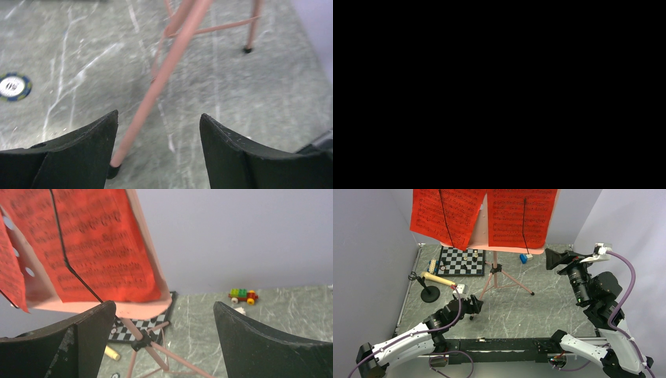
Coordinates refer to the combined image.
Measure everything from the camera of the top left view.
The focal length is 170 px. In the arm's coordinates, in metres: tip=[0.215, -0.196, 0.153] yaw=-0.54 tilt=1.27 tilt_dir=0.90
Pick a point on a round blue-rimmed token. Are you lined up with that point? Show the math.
Round blue-rimmed token: pixel (14, 85)
Where the gripper would land if it went straight down: (142, 125)
Offset right in the image ≈ -0.157 m
Offset up in the image ≈ 0.053 m
Image right, in the arm's axes = (cos(yaw), sin(yaw)) = (cos(-0.54), sin(-0.54)) = (0.858, -0.514)
Image up, in the arm's axes = (-sin(yaw), cos(yaw)) = (0.514, 0.858)
Move = offset right × image right + offset up × image up = -0.157 × (0.858, -0.514) + 0.053 × (0.514, 0.858) = (-0.107, 0.126) m
Target = tip + move = (0.215, -0.196) + (-0.107, 0.126) = (0.108, -0.070) m
Distance to move = √((-0.107)² + 0.126²) = 0.165 m
Lined up (within 0.02 m)? 0.165 ≥ 0.02, so no
